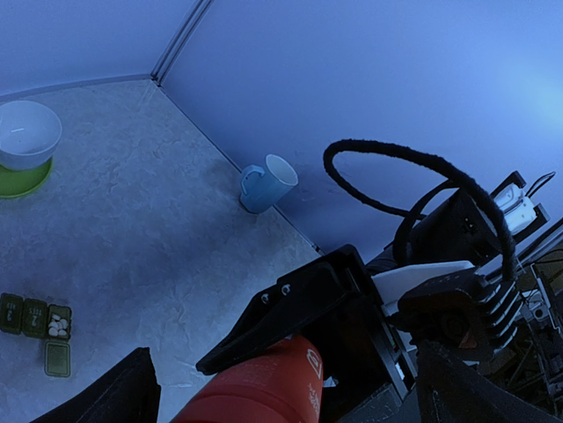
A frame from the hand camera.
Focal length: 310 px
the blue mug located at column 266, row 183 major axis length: 12 cm
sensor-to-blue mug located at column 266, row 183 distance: 59 cm
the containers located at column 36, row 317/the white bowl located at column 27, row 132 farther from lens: the white bowl
